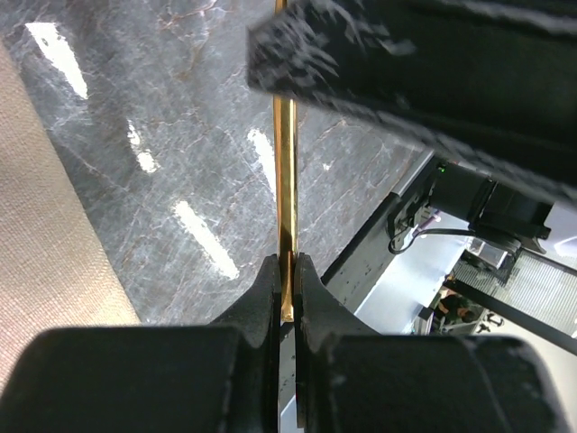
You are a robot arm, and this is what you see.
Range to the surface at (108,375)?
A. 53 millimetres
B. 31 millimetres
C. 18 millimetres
B
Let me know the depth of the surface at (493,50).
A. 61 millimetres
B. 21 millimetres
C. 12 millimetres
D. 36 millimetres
A
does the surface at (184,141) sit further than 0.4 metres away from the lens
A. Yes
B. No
B
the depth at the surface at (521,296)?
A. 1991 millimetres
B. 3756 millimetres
B
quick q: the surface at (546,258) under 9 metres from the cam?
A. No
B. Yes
B
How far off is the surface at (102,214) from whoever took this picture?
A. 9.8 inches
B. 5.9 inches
B
